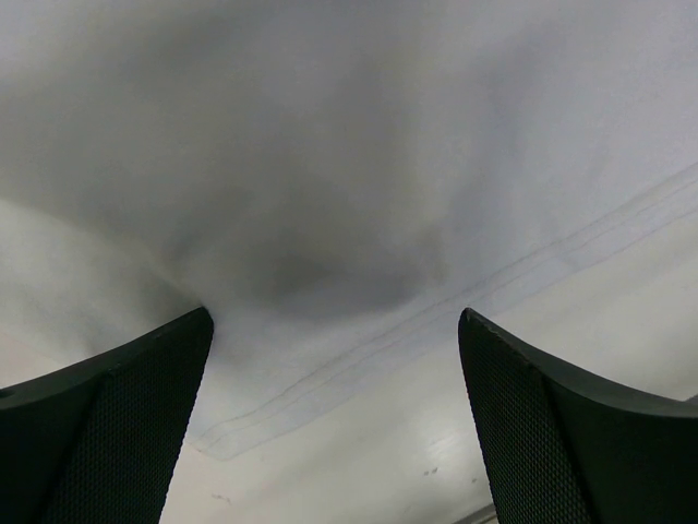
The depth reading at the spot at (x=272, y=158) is 4.8 inches.
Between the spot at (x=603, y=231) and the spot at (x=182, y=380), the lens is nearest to the spot at (x=182, y=380).
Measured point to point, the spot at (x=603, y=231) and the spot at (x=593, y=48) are 2.9 inches apart.
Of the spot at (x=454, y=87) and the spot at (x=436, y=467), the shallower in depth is the spot at (x=454, y=87).
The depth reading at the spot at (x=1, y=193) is 4.4 inches.
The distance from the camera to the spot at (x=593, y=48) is 4.9 inches.
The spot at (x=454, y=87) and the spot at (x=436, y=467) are 8.5 inches apart.
